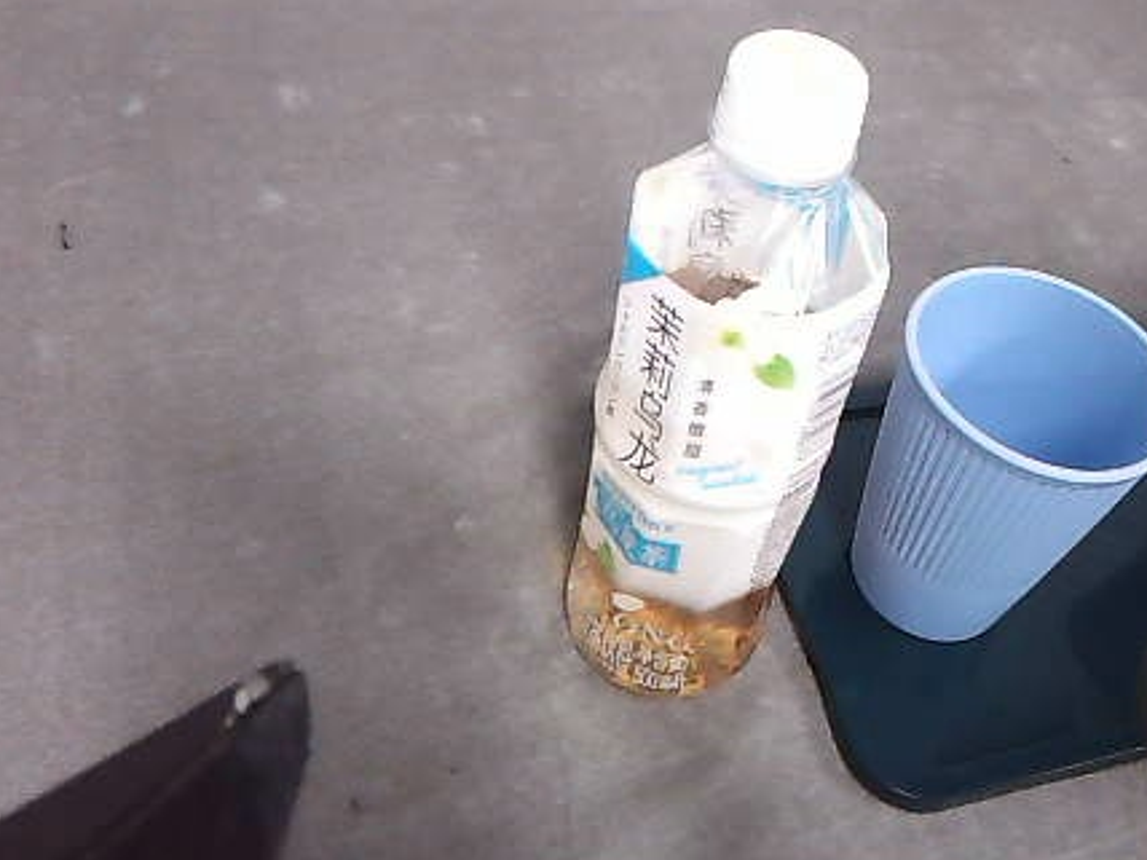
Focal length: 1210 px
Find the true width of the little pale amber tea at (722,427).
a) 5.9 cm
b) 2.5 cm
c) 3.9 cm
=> a)
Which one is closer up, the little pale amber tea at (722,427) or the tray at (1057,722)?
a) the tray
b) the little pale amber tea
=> b)
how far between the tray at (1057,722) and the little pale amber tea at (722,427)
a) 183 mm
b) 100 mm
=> a)
